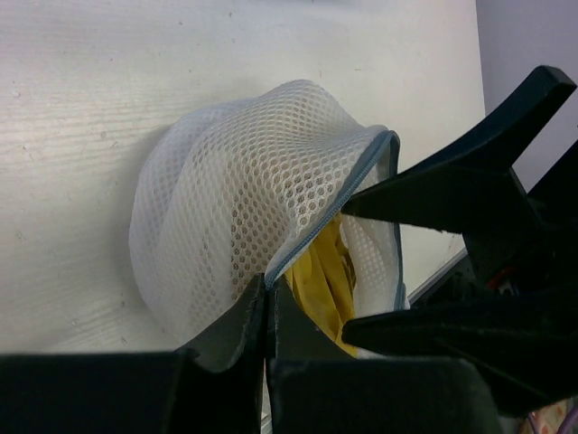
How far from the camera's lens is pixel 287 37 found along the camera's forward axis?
297 millimetres

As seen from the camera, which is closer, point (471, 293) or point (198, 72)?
point (198, 72)

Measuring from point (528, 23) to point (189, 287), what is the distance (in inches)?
29.14

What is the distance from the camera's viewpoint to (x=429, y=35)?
0.48 metres

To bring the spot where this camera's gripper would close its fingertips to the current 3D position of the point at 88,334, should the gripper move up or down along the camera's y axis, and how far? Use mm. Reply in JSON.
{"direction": "down", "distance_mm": 39}

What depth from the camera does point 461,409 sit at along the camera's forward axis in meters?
0.03

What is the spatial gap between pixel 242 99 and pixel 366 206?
125 millimetres

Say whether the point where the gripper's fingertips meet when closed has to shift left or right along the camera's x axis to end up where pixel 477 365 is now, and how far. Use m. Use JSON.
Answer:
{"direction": "right", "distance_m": 0.081}

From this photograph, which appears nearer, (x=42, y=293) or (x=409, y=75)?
(x=42, y=293)

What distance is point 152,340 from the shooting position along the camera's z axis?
217 mm

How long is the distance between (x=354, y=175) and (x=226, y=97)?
0.509 feet

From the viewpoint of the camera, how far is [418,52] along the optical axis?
46.3 centimetres

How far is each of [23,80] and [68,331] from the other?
0.423 feet

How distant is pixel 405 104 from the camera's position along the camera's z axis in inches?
17.16

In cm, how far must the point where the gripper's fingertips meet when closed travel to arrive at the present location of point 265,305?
4.0

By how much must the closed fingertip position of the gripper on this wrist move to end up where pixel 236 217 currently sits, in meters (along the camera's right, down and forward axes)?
(-0.017, -0.025, 0.003)

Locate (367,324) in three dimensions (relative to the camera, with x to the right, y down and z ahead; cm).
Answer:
(3.1, 4.5, 15.1)

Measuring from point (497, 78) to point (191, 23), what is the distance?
2.085ft

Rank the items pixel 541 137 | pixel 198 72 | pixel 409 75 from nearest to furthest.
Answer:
pixel 198 72, pixel 409 75, pixel 541 137

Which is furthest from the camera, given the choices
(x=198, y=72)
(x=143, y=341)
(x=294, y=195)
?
(x=198, y=72)

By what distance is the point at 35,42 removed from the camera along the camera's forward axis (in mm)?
175

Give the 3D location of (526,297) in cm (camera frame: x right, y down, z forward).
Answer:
(8.7, 2.9, 13.1)

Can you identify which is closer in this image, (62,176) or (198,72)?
(62,176)

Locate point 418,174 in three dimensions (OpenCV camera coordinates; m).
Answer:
(0.068, -0.025, 0.192)

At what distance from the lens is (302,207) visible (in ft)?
0.44

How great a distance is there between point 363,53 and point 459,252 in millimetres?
355

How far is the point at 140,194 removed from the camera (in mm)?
187
